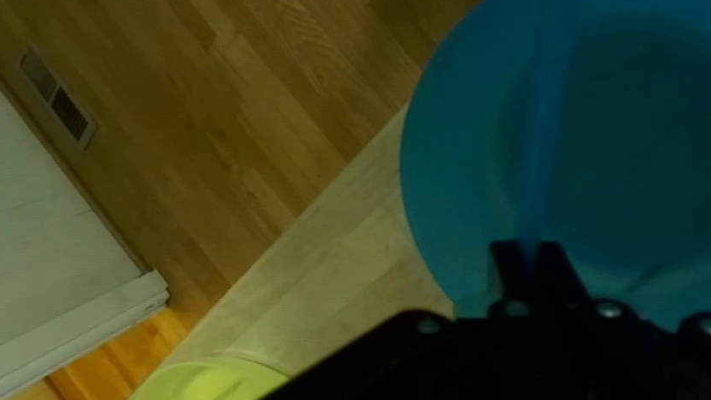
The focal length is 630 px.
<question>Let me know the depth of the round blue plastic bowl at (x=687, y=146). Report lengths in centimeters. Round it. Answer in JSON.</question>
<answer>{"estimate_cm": 19}</answer>
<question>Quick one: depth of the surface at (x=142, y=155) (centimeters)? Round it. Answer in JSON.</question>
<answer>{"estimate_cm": 176}</answer>
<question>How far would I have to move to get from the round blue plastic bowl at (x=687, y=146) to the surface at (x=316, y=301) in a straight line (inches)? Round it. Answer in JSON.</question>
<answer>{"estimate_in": 7}</answer>
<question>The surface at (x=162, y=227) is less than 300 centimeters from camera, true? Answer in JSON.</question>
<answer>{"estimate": true}</answer>
